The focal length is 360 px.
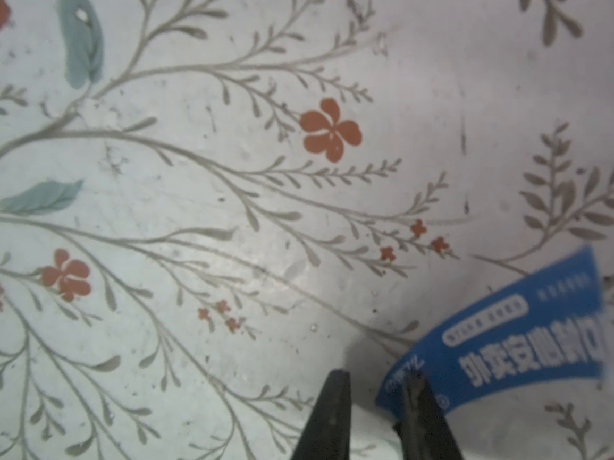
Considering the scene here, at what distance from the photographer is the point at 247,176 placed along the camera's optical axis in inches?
3.78

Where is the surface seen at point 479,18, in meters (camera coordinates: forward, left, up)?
(0.069, -0.038, 0.043)

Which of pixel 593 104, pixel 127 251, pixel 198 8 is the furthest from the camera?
pixel 127 251

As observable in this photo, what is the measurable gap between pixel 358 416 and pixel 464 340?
0.123ft

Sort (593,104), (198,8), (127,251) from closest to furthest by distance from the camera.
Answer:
(593,104) → (198,8) → (127,251)

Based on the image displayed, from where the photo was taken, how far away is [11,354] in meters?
0.14

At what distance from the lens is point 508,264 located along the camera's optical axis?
82mm

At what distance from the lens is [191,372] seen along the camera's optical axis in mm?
119

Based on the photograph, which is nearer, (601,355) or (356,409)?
(601,355)

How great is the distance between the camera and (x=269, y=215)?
0.319 ft

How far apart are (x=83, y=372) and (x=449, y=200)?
0.12 m

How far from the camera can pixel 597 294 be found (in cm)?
7.7

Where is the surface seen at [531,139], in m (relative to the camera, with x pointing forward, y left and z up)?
(0.072, -0.051, 0.019)

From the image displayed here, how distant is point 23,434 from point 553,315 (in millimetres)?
170

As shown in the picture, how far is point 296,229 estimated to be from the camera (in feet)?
0.32

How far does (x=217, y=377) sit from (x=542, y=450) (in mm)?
94

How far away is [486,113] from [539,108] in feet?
0.04

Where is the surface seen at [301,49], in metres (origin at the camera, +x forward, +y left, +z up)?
(0.083, 0.001, 0.040)

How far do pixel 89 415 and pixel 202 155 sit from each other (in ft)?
0.30

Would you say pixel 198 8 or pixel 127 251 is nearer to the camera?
pixel 198 8

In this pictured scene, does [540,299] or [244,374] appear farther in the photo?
[244,374]

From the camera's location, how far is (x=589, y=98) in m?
0.07

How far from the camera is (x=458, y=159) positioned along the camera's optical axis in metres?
0.08
